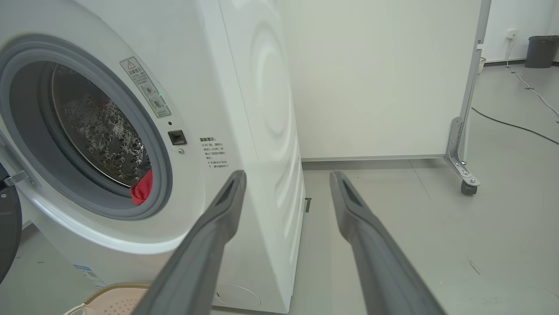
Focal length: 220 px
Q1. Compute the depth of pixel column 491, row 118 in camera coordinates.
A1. 114.2 centimeters

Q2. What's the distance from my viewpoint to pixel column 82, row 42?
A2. 24.7 centimeters

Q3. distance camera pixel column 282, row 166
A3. 47.9 centimeters

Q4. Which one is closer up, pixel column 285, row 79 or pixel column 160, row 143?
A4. pixel column 160, row 143

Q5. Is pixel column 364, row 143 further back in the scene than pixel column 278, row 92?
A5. yes

